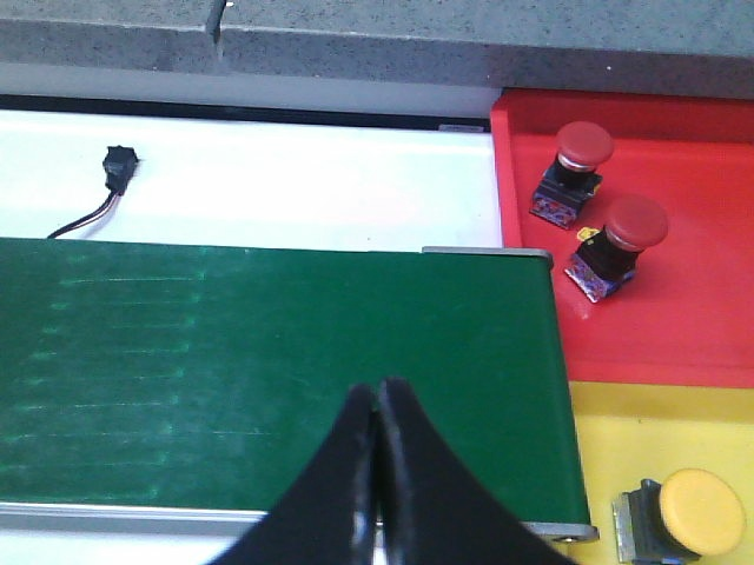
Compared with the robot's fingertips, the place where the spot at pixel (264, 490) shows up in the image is lower.
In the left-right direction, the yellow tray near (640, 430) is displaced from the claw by 6 inches to the right.
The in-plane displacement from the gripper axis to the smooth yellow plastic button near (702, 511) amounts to 6 inches to the right and 5 inches down.
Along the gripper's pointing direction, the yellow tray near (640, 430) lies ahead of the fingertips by 8 inches.
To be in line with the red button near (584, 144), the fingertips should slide 5 inches to the right.
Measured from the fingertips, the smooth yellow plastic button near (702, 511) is 9 inches away.
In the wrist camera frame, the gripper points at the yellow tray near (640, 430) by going down.
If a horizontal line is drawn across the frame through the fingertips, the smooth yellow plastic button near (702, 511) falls below it.
